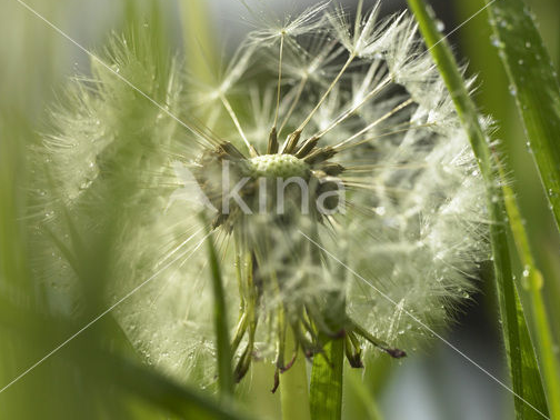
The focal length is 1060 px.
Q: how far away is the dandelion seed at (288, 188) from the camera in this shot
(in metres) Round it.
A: 0.11 metres
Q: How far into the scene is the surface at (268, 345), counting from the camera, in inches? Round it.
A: 4 inches
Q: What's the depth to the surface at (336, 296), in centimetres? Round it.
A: 11 centimetres
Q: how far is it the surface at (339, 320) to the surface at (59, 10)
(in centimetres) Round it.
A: 4 centimetres
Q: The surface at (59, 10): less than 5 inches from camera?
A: yep
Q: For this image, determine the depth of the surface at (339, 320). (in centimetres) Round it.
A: 10 centimetres
